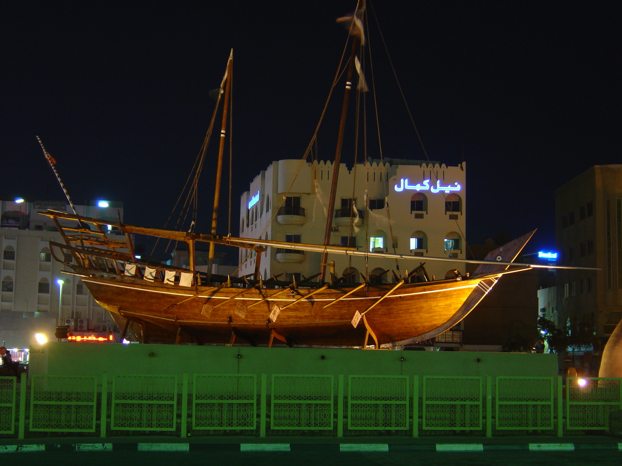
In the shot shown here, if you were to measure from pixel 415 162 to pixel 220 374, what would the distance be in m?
41.5

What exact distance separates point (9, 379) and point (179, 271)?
10128 millimetres

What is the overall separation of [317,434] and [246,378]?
5.16ft

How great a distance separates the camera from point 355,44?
81.6ft

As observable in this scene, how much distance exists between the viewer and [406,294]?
18797mm

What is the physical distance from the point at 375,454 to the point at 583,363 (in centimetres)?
4292

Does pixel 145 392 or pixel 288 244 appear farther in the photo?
pixel 288 244

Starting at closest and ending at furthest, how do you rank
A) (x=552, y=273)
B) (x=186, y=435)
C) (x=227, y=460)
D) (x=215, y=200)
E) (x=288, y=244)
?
(x=227, y=460) < (x=186, y=435) < (x=288, y=244) < (x=215, y=200) < (x=552, y=273)

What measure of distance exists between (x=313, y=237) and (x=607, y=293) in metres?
20.3

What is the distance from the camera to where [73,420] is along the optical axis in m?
10.4

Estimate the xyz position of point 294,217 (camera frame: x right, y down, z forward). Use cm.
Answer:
(-114, -110, 4634)

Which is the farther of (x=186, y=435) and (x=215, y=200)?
(x=215, y=200)

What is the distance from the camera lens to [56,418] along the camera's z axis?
1034cm

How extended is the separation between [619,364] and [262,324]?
31.8 feet

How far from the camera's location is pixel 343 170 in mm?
46781

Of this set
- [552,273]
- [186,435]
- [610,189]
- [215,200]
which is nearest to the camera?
[186,435]

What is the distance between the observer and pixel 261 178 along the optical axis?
50.7 meters

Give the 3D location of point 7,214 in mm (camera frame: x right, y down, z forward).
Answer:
(-32264, -2011, 70875)

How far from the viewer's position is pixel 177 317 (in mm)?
20484

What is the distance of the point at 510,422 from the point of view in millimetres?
11312

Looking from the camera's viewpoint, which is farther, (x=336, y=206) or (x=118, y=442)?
(x=336, y=206)

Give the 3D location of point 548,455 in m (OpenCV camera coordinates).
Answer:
(3.52, 3.31, 9.91)

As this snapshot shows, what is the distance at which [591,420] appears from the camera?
11516 millimetres
